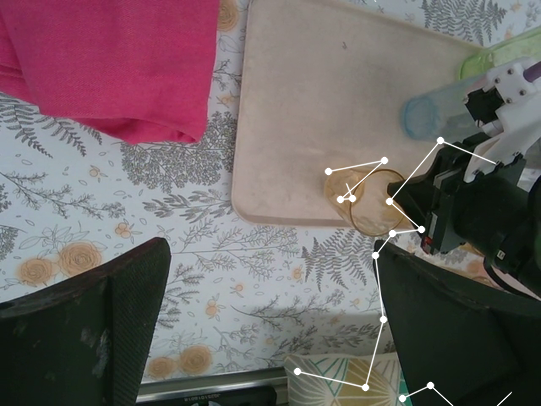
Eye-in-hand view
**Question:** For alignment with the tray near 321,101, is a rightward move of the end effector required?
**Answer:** yes

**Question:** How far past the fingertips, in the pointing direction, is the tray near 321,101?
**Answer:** around 277 mm

